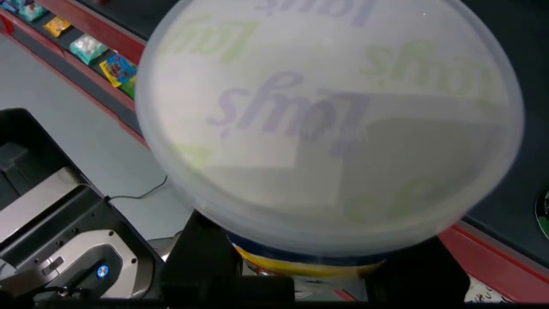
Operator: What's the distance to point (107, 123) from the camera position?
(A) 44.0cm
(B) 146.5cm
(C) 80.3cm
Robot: B
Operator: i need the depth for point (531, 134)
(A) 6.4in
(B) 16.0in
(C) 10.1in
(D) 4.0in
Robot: C
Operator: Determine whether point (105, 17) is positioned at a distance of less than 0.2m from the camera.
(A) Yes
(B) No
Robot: B
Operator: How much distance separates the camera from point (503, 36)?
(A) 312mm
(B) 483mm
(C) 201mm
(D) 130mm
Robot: A
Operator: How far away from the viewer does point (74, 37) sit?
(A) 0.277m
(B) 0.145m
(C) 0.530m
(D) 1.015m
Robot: D
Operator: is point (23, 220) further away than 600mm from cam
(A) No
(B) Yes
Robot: A
